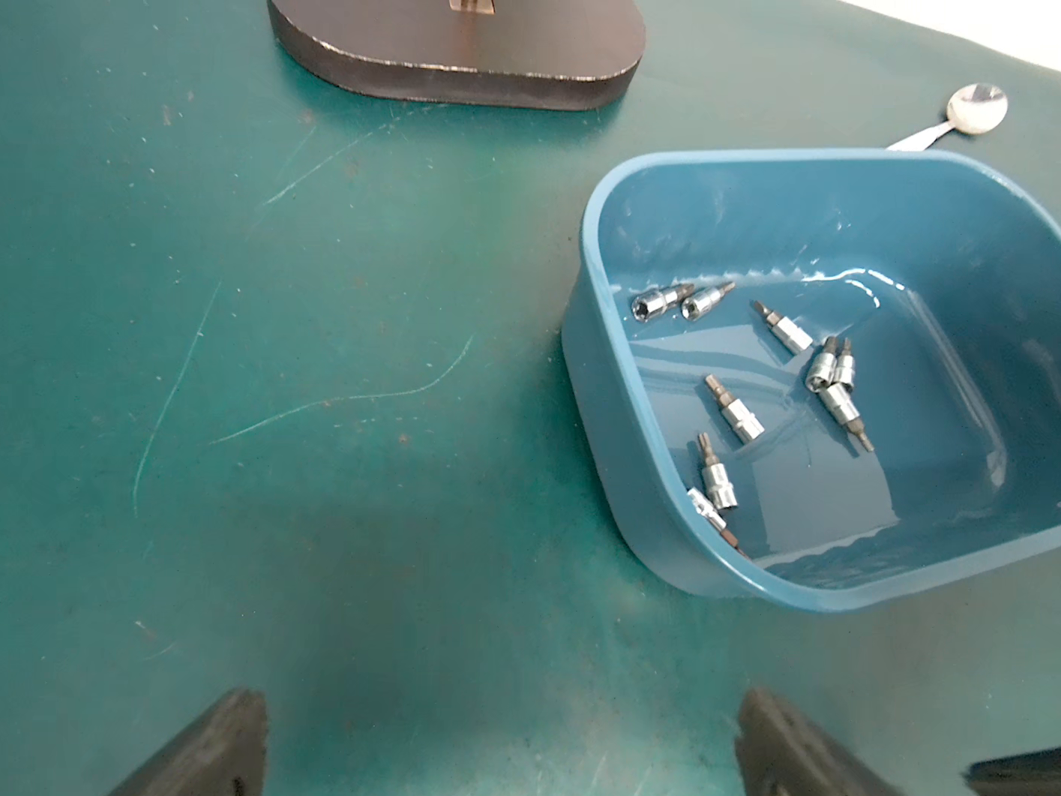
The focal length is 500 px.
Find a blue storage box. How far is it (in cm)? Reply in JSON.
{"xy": [1024, 414], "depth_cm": 24.1}
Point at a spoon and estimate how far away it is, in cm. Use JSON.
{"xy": [979, 104], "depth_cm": 36.7}
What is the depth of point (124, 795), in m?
0.070
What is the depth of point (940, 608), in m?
0.219
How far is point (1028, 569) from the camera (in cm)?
23.6
